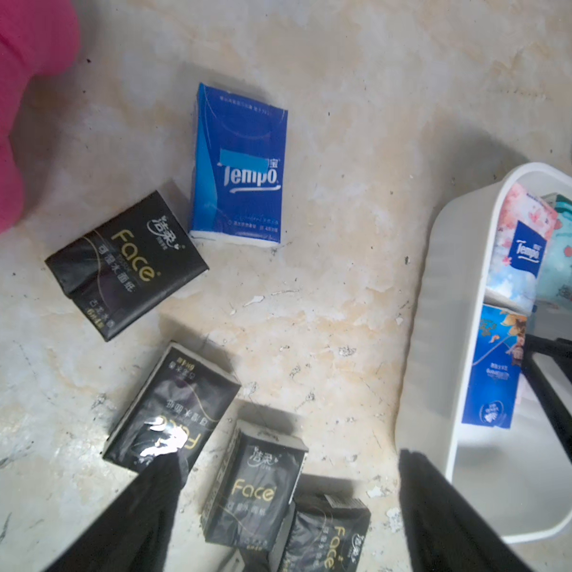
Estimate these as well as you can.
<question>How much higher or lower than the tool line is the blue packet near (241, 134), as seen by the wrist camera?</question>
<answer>Move 7.9 cm up.</answer>
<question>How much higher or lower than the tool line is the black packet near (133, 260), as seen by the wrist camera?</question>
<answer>Move 2.7 cm up.</answer>
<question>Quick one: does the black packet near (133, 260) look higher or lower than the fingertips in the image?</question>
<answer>The black packet near (133, 260) is higher in the image.</answer>
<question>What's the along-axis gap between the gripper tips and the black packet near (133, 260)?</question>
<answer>8.7 cm or so.</answer>
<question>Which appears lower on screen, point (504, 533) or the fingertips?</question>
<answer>Point (504, 533) is lower in the picture.</answer>
